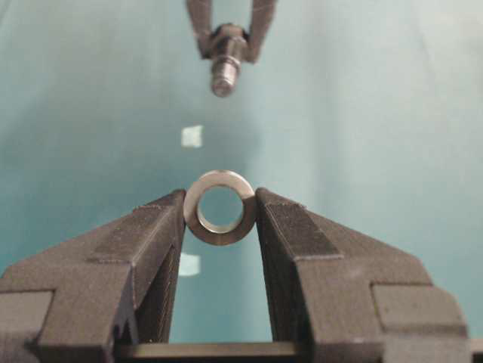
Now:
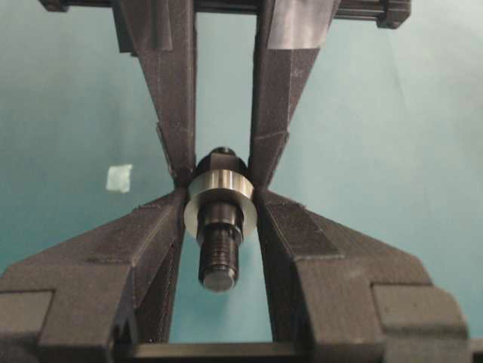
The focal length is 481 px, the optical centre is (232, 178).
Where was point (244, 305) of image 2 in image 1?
hidden
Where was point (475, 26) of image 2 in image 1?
out of view
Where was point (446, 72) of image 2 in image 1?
[462, 36]
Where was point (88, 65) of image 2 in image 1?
[153, 47]
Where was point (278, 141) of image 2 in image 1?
moved
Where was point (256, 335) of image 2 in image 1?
hidden
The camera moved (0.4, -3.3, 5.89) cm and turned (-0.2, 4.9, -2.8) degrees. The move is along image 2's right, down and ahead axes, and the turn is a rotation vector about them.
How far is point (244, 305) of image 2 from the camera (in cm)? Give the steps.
Match in image 1: hidden, so can't triangulate
Depth ~ 23.7 cm
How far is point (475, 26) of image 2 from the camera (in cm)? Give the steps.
Match in image 1: out of view, so can't triangulate
Depth ~ 40.4 cm
